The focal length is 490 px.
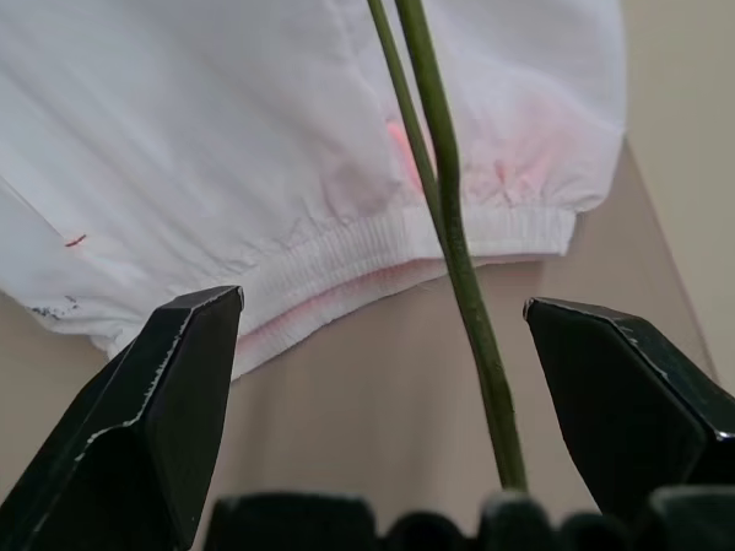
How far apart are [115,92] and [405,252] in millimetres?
148

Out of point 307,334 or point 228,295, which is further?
point 307,334

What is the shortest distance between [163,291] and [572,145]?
23.4 cm

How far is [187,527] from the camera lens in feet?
0.212

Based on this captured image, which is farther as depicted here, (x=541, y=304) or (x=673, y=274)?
(x=673, y=274)

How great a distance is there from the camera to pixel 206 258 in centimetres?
20.4

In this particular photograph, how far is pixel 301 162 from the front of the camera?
0.227 m

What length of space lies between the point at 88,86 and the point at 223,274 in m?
0.099

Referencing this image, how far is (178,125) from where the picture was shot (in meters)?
0.211

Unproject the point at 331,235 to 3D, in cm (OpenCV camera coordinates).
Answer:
(-1.7, -1.9, 22.7)

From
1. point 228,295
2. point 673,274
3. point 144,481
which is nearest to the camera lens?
point 144,481

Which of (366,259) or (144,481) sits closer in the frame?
(144,481)

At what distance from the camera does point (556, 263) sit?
0.282 meters

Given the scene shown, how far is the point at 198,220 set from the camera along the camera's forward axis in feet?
0.675

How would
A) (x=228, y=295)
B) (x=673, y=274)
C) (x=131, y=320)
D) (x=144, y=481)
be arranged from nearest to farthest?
(x=144, y=481) < (x=228, y=295) < (x=131, y=320) < (x=673, y=274)

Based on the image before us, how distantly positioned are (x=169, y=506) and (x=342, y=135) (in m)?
0.200

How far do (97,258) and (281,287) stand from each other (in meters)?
0.075

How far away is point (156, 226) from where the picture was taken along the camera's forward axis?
19.8cm

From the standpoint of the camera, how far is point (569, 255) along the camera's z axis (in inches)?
11.28

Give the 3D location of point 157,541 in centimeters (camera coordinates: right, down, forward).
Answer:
(-2.8, 3.5, 6.2)

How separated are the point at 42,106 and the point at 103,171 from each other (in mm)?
37

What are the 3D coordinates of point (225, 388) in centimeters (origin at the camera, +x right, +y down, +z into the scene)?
(-2.6, 2.0, 8.7)

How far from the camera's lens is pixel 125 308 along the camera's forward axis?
7.25 inches
